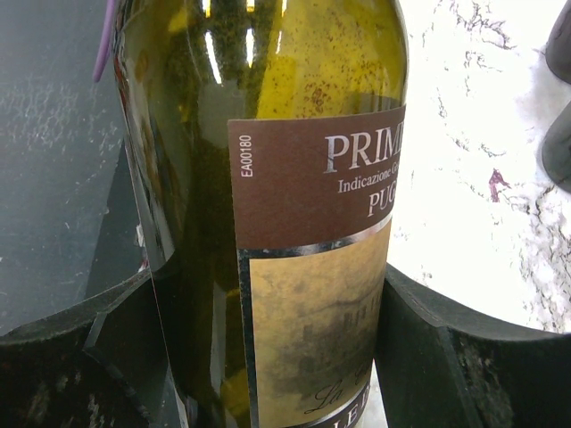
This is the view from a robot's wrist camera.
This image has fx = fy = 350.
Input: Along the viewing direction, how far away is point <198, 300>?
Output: 8.3 cm
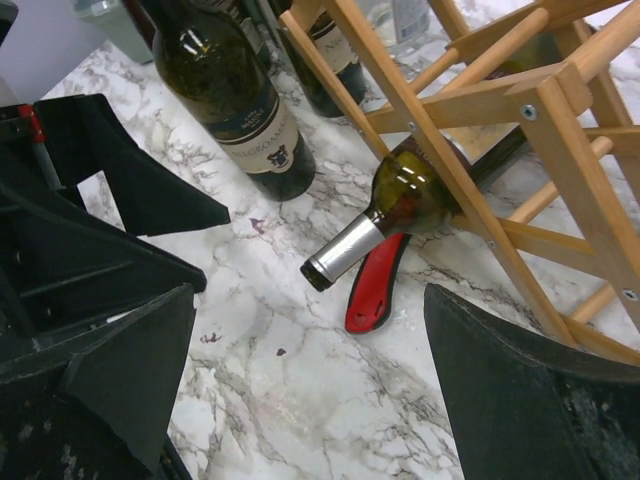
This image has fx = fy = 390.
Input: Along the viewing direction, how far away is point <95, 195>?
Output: 54.9 cm
